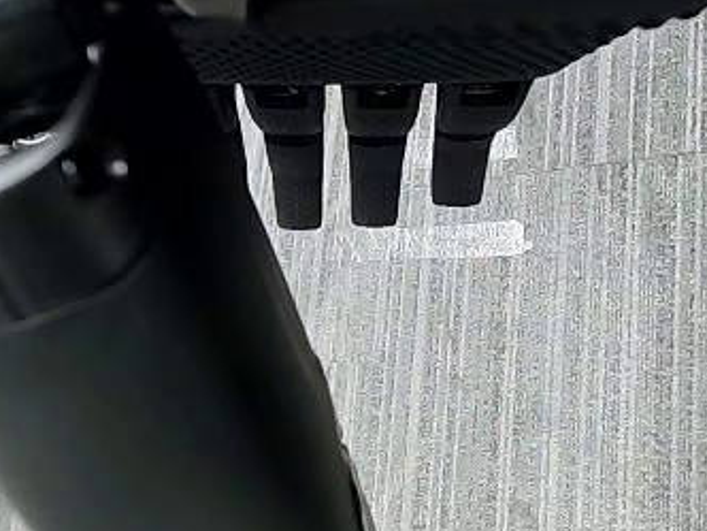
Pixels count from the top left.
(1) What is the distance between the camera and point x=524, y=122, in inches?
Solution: 28.7 inches or so.
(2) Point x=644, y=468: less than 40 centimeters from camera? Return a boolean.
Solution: false
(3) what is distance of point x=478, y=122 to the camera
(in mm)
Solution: 131 millimeters, roughly.
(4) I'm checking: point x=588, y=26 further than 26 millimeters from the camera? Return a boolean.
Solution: true
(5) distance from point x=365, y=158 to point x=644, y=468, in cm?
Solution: The distance is about 55.6 centimeters.
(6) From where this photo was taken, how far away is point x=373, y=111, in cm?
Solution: I'd say 12.9 centimeters.
